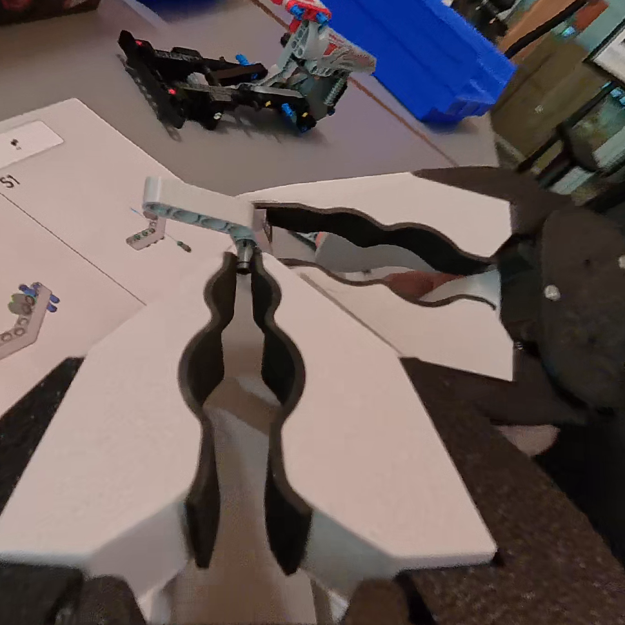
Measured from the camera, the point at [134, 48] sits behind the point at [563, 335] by 12.8 centimeters.
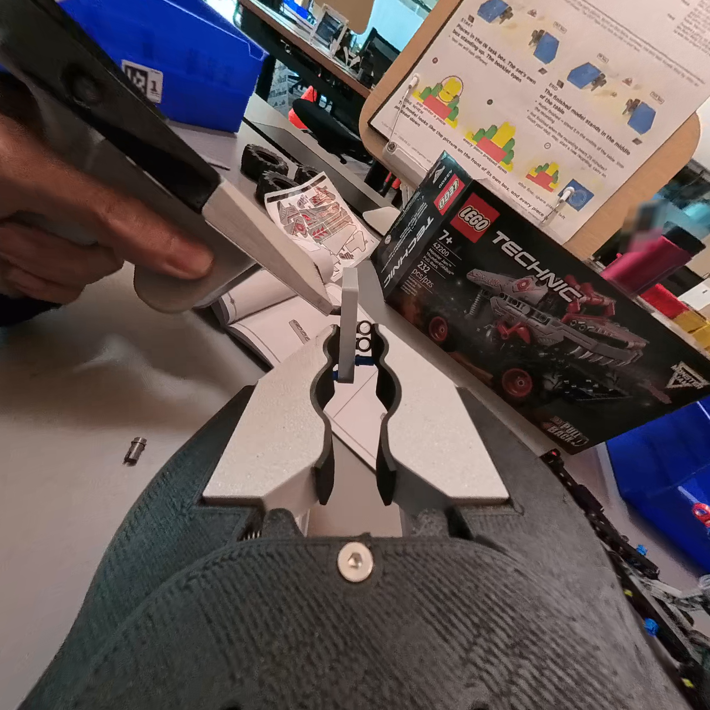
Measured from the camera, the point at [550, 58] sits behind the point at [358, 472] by 15.5 centimeters.
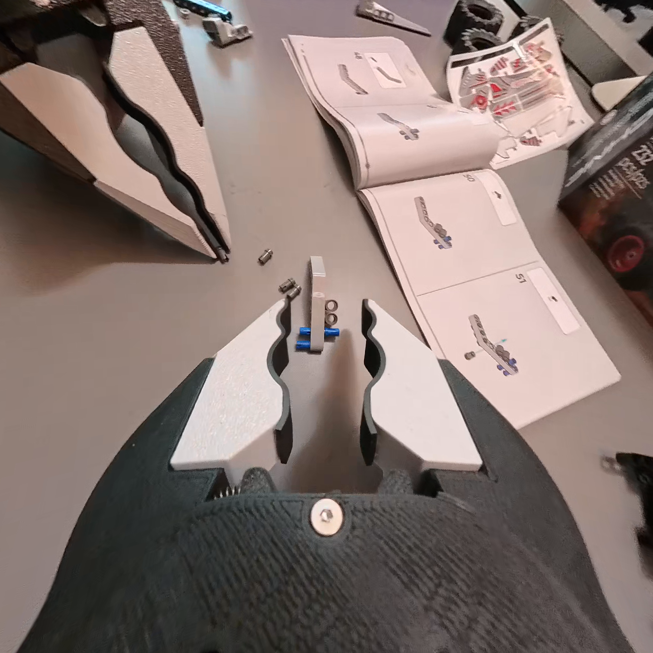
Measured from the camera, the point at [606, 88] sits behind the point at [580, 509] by 16.3 centimeters.
